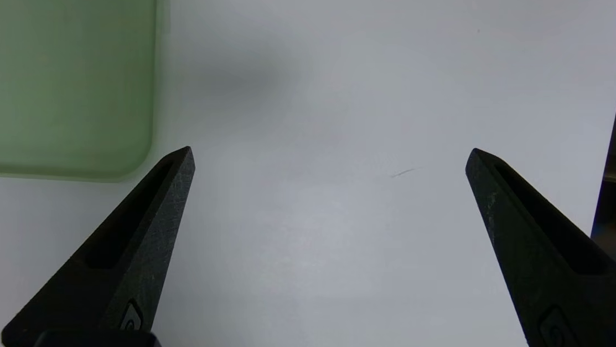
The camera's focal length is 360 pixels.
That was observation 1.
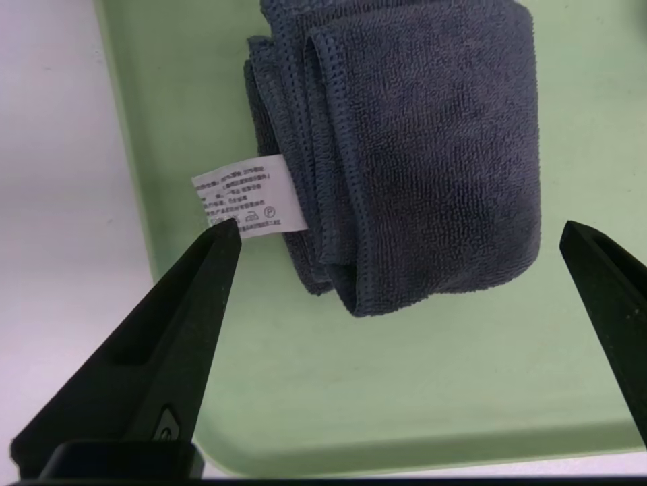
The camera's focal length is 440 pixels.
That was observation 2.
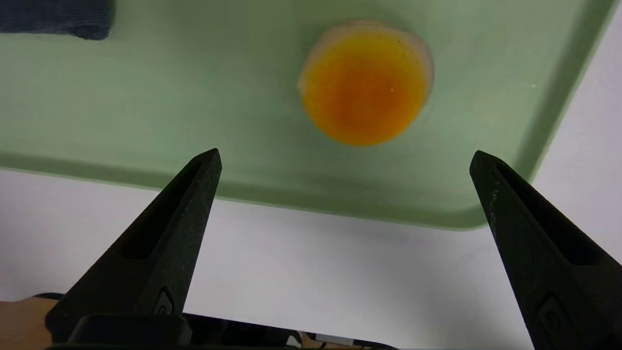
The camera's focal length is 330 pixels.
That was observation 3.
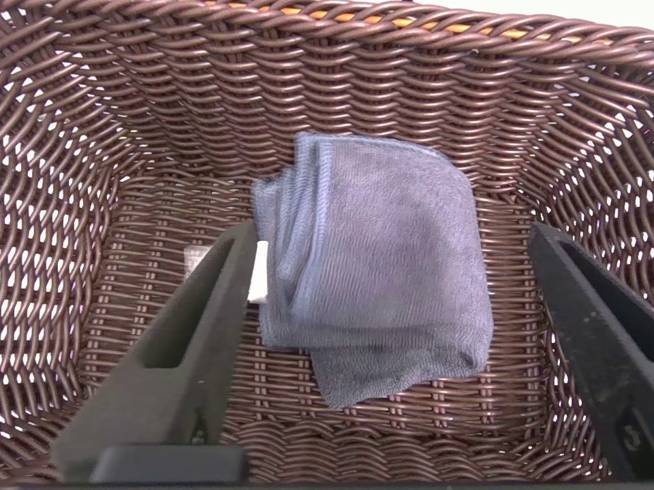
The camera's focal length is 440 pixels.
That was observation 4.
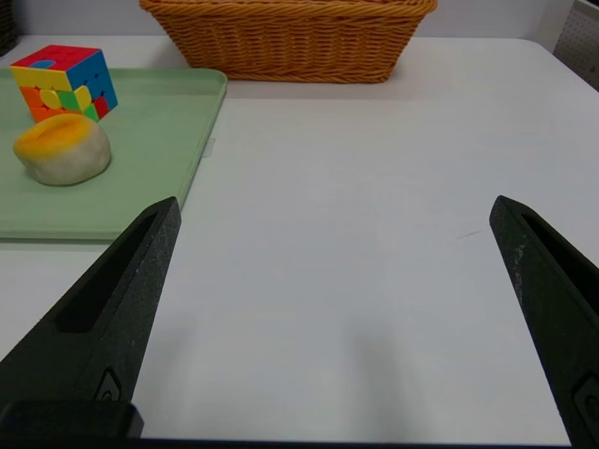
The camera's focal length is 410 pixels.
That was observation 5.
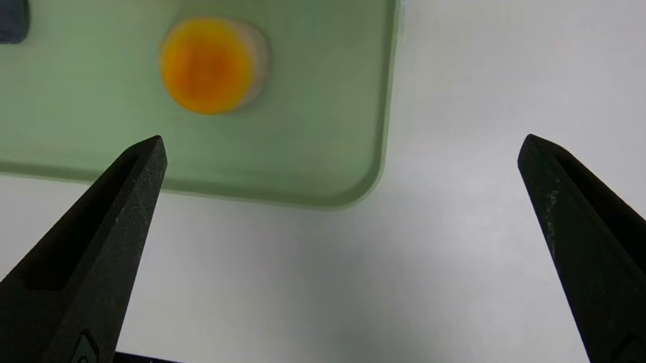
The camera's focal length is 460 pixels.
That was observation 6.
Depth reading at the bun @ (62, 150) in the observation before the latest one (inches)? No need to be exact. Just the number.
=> 11
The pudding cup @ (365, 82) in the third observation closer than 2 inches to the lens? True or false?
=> False.
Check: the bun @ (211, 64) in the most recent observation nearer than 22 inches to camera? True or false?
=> True.
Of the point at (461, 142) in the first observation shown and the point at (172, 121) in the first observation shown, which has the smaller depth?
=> point at (172, 121) in the first observation shown
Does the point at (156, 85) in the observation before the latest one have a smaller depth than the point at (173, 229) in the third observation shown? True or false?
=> False.
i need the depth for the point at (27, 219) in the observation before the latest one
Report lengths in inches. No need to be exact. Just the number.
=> 11
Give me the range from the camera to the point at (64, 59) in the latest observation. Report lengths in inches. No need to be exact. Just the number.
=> 12
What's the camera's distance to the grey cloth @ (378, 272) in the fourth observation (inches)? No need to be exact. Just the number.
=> 7
